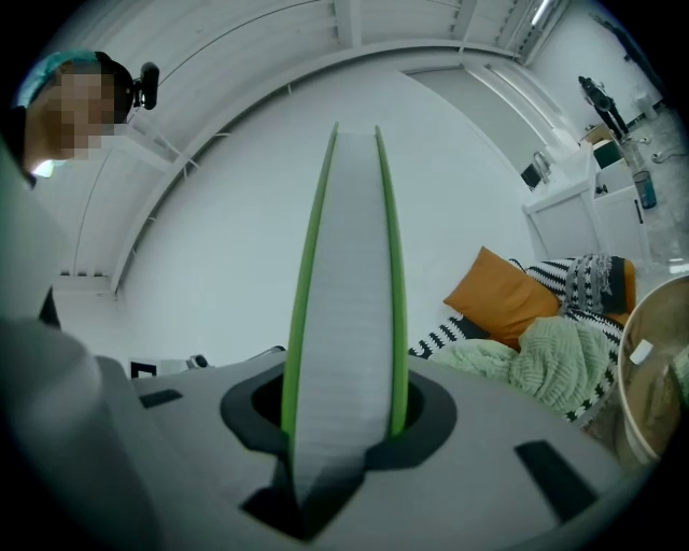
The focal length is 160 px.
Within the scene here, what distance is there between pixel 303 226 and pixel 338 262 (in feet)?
2.755

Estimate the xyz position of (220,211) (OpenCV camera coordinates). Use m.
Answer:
(-0.850, -0.385, 0.926)

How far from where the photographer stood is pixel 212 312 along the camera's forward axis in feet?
2.923

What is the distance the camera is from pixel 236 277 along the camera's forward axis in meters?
0.883

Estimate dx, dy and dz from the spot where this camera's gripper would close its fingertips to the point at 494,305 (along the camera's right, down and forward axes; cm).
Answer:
(68.8, 11.7, 46.5)

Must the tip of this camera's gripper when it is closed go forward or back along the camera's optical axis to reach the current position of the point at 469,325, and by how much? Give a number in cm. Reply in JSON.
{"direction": "forward", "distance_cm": 54.7}

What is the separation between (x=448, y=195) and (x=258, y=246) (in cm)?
113.4

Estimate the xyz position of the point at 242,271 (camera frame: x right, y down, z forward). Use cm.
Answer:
(-60.5, 2.5, 88.1)

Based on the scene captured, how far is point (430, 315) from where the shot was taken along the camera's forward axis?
0.769 metres

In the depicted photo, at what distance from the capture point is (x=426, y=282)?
782 millimetres

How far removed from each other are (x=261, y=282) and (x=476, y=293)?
44.03 inches

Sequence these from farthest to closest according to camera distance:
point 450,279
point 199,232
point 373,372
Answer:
point 199,232
point 450,279
point 373,372

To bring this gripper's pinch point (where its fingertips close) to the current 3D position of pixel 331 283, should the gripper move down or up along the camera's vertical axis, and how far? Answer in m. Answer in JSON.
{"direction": "up", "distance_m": 0.046}

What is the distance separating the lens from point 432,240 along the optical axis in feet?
2.596

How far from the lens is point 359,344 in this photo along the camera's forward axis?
6.7 cm

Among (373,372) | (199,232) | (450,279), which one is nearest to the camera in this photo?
(373,372)

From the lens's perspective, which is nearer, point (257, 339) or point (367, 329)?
point (367, 329)

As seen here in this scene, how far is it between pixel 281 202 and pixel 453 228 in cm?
98.4

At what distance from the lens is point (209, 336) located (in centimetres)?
88.5

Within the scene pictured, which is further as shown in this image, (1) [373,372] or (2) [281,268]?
(2) [281,268]

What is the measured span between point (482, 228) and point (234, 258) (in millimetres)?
1498

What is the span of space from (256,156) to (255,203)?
0.385 metres

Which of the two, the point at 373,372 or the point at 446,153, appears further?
the point at 446,153

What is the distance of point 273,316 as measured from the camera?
846 millimetres

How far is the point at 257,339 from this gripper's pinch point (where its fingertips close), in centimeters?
97.0

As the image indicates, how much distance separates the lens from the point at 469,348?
0.525m

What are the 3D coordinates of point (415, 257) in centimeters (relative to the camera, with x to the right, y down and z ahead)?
(36.3, -5.1, 79.5)
